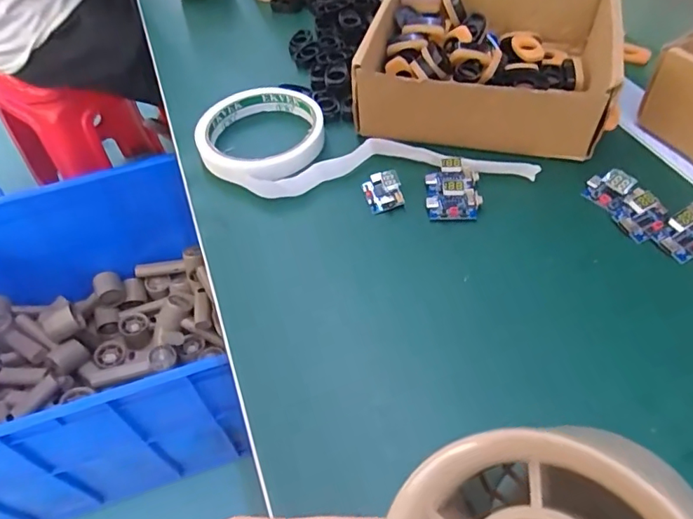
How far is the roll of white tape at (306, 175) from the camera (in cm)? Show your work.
Edge pixels: (202, 162), (538, 165)
Physical size ≈ 24.0 cm
Size in the image = √((538 − 202)² + (165 − 162)²) = 336 px
Focal length ≈ 520 px
Distance from the camera = focal length × physical size / size in the image = 520 × 24.0 / 336 = 37.1 cm
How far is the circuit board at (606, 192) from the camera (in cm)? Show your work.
Edge pixels: (587, 181), (622, 202)
Physical size ≈ 2.5 cm
Size in the image = √((622 − 587)² + (202 − 181)²) = 41 px
Distance from the camera = focal length × physical size / size in the image = 520 × 2.5 / 41 = 31.7 cm
